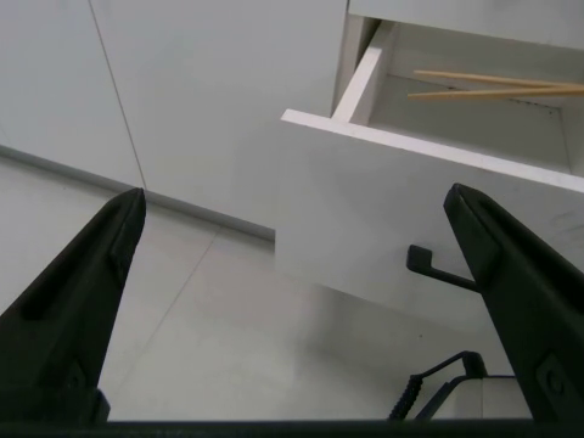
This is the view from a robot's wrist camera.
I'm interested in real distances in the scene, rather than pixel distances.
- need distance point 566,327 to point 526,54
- around 67.3 cm
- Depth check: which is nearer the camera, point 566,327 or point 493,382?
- point 566,327
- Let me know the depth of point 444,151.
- around 30.8 cm
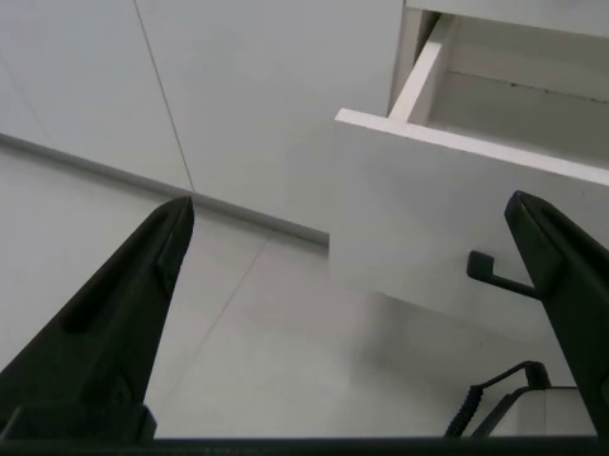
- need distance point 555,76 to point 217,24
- around 51.0 cm
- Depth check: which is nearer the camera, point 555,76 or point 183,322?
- point 555,76
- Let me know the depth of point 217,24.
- around 57.3 cm
